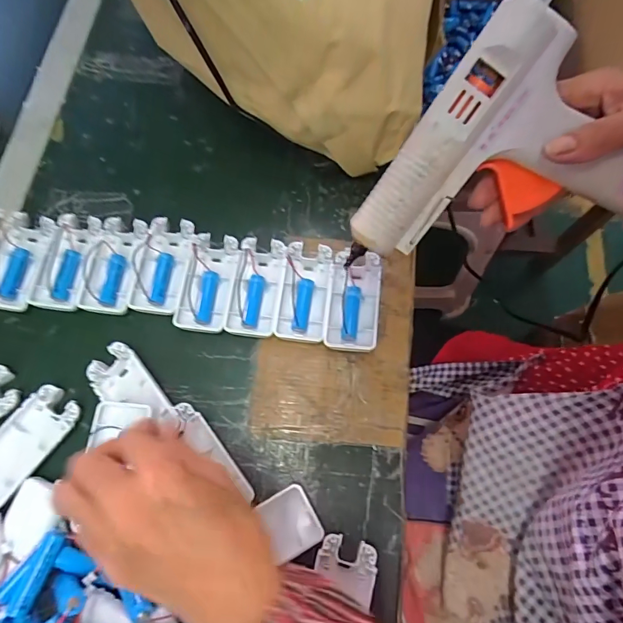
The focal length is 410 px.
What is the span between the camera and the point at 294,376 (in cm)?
36.6

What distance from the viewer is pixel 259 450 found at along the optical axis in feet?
1.137

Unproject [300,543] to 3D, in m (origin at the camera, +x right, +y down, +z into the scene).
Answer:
(-0.009, 0.175, 0.312)

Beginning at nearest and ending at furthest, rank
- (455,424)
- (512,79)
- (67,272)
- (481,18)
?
(512,79), (67,272), (455,424), (481,18)

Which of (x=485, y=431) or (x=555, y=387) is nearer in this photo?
(x=485, y=431)

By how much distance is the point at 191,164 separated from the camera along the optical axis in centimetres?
44.5

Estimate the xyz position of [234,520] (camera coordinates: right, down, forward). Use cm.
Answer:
(-4.1, 11.2, 22.1)

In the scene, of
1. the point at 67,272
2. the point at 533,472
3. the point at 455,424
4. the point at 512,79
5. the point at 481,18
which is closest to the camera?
the point at 512,79

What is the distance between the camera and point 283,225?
0.418 m

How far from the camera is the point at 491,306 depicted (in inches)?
44.06

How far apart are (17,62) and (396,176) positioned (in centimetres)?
73.3

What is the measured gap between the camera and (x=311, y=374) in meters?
0.366

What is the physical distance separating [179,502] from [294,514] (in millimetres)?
135

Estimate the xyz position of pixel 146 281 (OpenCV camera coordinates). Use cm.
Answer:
(-15.9, -2.9, 39.7)

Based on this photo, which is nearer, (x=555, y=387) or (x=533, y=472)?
(x=533, y=472)

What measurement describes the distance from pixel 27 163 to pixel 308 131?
0.961 ft

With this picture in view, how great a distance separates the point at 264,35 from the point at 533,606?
1.587ft

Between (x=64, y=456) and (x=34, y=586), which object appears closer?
(x=34, y=586)

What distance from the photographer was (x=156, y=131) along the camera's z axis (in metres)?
0.456

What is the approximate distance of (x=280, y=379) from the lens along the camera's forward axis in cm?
36.5

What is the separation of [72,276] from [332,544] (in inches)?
12.83

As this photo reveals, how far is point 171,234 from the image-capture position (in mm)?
403

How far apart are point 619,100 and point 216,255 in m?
0.327
